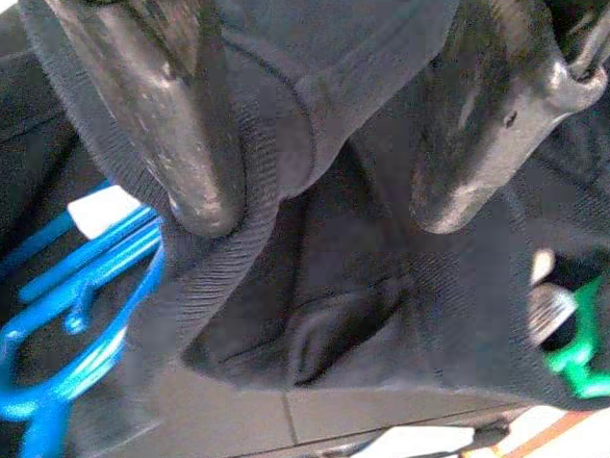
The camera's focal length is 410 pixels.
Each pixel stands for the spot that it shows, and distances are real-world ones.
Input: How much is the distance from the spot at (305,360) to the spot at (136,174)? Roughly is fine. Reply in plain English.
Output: The 3D distance between the spot at (305,360) and the spot at (136,174) comes to 11 cm.
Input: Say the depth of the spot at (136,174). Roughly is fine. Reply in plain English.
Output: The estimated depth of the spot at (136,174) from the camera is 10 cm.
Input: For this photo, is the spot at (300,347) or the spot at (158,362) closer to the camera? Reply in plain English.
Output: Of the spot at (300,347) and the spot at (158,362), the lower depth value goes to the spot at (158,362).
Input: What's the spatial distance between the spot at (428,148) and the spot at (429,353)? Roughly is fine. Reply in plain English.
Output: The Euclidean distance from the spot at (428,148) to the spot at (429,353) measures 10 cm.
